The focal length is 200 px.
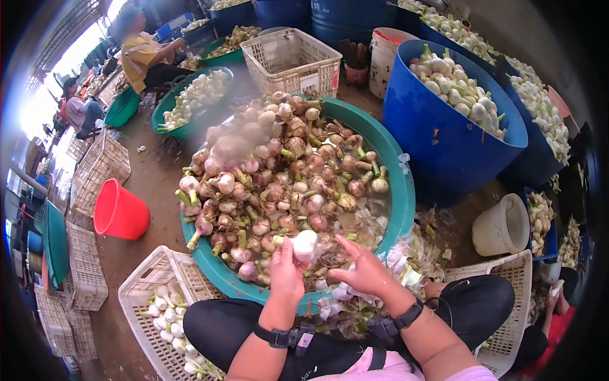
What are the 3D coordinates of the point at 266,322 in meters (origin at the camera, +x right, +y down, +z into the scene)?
(-0.059, 0.221, 0.276)

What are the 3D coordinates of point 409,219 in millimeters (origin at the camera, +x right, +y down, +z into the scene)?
(315, 79, 502)

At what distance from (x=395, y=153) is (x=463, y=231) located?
20.94 inches

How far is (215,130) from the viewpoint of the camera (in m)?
0.555

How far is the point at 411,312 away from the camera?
24.7 cm

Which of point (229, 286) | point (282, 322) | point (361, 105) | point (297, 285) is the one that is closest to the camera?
point (282, 322)

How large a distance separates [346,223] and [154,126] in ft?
3.655

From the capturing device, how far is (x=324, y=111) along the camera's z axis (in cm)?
72.1

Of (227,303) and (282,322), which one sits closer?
(282,322)

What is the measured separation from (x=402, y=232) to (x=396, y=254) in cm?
8.3

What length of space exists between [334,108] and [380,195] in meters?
0.368

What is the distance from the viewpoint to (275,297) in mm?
296

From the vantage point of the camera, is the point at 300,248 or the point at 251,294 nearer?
the point at 300,248

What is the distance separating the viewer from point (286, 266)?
1.080 ft

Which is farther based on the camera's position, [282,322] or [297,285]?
[297,285]

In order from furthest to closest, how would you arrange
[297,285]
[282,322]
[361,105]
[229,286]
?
[361,105]
[229,286]
[297,285]
[282,322]

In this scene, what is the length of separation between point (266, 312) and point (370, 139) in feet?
2.045

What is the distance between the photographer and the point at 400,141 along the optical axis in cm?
64.8

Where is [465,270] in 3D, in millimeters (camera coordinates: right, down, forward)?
(599, 285, 479)

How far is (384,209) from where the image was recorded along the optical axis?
0.587 metres

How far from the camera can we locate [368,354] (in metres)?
0.267

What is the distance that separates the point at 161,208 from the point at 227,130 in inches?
24.06

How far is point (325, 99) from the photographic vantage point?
0.699 m
